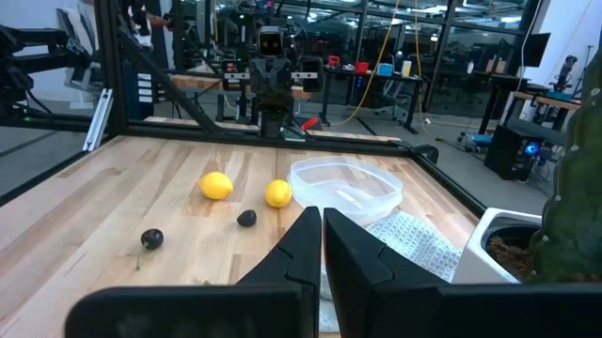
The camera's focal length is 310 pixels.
(1) The point at 17,85 — depth, in cm? Number only.
Solution: 66.9
(2) Looking at this photo, what's the depth of the point at 181,80, in cm? Number only.
Solution: 166.6
(3) How far are the point at 181,80 and the point at 211,188 from each other, in cm? Number only.
Solution: 139.5
(4) What is the depth value of the point at 444,203, in cm? Number only.
Solution: 56.6
(5) Camera-to-point at 211,188 range, in cm? Number only.
Solution: 47.1
(6) The point at 204,192 — depth, in cm? Number only.
Solution: 47.5
